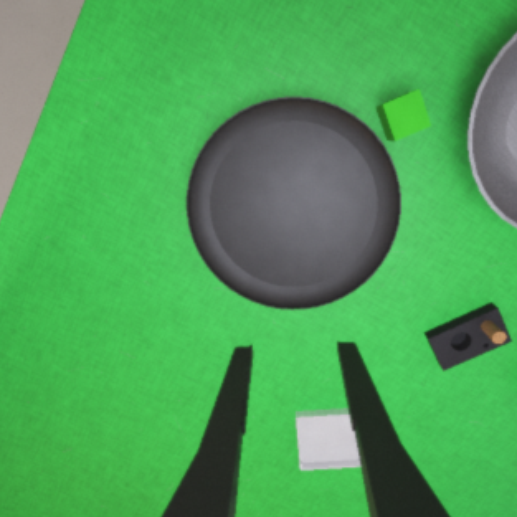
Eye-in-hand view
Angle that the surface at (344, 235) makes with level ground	0°
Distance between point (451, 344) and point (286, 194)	22 cm
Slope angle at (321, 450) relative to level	0°
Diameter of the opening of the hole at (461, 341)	2 cm
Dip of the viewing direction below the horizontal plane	72°
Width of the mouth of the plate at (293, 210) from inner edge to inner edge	19 cm
